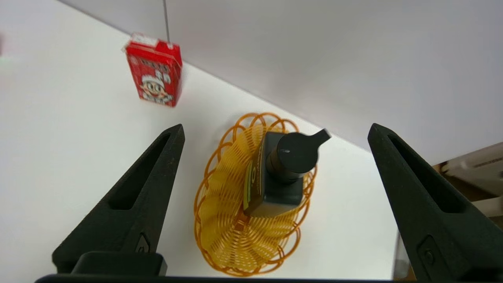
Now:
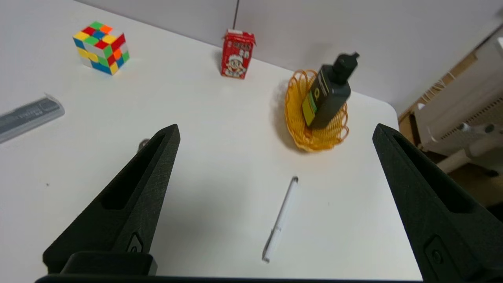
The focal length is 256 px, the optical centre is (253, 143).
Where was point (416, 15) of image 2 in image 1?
[471, 56]
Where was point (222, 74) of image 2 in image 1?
[140, 97]
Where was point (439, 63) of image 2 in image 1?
[492, 134]
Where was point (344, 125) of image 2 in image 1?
[295, 225]
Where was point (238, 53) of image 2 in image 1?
[154, 74]
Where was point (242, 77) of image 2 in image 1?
[170, 104]
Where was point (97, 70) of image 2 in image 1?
out of view
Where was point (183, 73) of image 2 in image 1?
[80, 89]
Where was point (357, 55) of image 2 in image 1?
[324, 136]
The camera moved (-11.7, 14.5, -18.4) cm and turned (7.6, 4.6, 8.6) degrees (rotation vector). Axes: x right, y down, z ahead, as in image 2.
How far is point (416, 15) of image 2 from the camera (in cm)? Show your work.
In image 1: (471, 56)
Lens distortion: small
With the camera's turn undone = (471, 56) rotated by (-7.6, -4.6, -8.6) degrees = (419, 70)
Disparity in y = 70 − 15 = 55 px
Pixels from centre = 70 − 143 = -73 px
Depth = (focal length × move down − pixels from centre × move ahead) / disparity = (256 × 14.5 − (-73) × (-18.4)) / 55 = (3712 − 1343.2) / 55 = 2368.8 / 55 = 43.1 cm
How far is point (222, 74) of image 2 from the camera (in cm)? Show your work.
In image 1: (140, 97)
Lens distortion: small
With the camera's turn undone = (140, 97) rotated by (-7.6, -4.6, -8.6) degrees = (113, 150)
Disparity in x = 113 − 222 = -109 px
Pixels from centre = 113 − 253 = -140 px
Depth = (focal length × move right − pixels from centre × move ahead) / disparity = (256 × (-11.7) − (-140) × (-18.4)) / (-109) = (-2995.2 − 2576) / (-109) = -5571.2 / (-109) = 51.1 cm
